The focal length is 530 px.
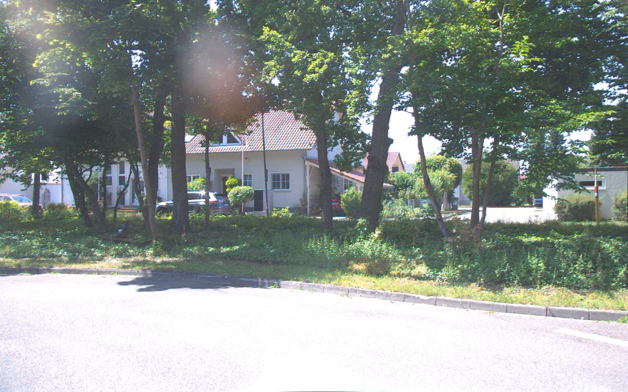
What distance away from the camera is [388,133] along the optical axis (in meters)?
15.6

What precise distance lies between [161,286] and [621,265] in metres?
7.67

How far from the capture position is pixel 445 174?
39.6 metres

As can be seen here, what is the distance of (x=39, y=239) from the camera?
17502mm

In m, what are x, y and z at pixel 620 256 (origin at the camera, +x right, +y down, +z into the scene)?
(4.61, 0.93, 8.08)

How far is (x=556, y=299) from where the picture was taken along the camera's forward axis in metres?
7.35

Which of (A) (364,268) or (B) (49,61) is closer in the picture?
(A) (364,268)

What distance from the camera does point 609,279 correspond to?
7.93 meters

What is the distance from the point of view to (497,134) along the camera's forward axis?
10370mm

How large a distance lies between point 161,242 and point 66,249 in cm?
249

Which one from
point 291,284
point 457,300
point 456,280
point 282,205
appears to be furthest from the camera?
point 282,205

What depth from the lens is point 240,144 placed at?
121ft

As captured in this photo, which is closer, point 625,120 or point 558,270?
point 558,270

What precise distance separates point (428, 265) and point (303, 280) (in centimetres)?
226

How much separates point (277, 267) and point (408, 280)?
3083 mm

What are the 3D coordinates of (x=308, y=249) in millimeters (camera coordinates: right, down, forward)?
(-244, 1234, 12122)

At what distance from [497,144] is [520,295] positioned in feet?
12.3

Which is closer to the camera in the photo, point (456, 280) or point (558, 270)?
point (558, 270)

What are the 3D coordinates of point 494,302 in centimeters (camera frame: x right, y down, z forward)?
(247, 147, 742)

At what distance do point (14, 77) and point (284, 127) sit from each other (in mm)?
22221

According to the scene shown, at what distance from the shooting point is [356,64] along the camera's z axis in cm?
1027

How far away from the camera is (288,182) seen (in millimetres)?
35413

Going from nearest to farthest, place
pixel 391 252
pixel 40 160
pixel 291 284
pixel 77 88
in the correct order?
pixel 291 284
pixel 391 252
pixel 77 88
pixel 40 160
